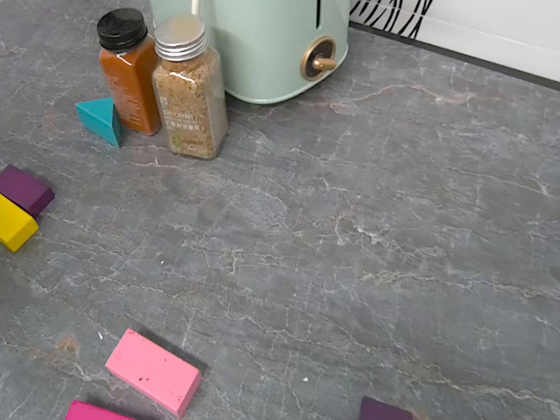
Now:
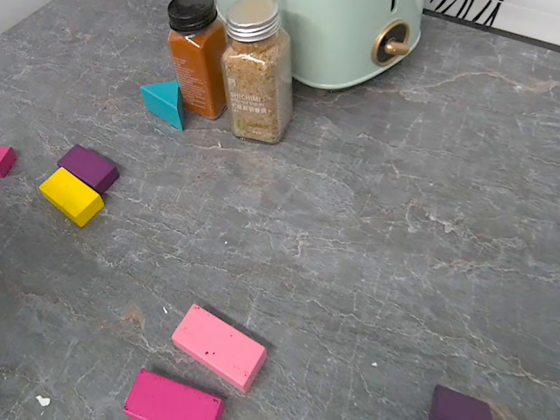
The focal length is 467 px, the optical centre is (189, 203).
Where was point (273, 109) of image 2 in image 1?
[206, 126]
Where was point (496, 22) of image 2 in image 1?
[419, 35]
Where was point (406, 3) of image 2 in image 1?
[331, 19]
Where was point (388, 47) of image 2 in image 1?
[315, 63]
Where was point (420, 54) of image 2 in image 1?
[349, 67]
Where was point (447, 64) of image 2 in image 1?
[374, 77]
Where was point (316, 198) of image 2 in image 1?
[251, 213]
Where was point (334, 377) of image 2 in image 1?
[267, 395]
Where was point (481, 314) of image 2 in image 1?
[405, 323]
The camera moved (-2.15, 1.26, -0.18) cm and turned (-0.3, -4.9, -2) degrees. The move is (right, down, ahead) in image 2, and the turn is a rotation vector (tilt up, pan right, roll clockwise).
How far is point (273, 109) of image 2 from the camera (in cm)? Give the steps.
Match in image 1: (206, 126)
Lens distortion: small, but non-square pixels can throw off triangulation
Depth ≈ 40.4 cm
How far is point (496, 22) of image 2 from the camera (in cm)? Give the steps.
Match in image 1: (419, 35)
Lens distortion: small, but non-square pixels can throw off triangulation
Depth ≈ 50.1 cm
